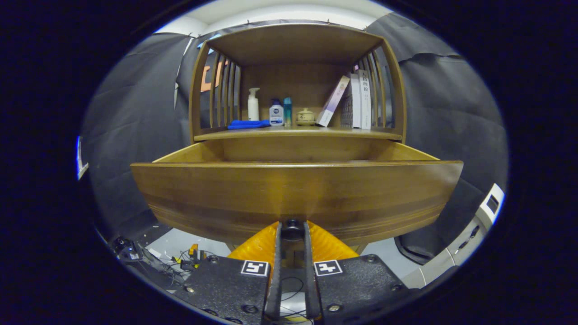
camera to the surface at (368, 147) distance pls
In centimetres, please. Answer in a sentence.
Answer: The depth is 38.9 centimeters.
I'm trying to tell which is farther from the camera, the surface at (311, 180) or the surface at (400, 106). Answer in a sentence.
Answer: The surface at (400, 106), it's more distant.
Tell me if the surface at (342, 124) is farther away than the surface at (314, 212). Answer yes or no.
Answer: Yes.
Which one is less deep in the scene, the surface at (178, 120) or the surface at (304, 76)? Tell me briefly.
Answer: The surface at (304, 76).
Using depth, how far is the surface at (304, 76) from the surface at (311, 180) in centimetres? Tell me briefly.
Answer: 62.8 centimeters
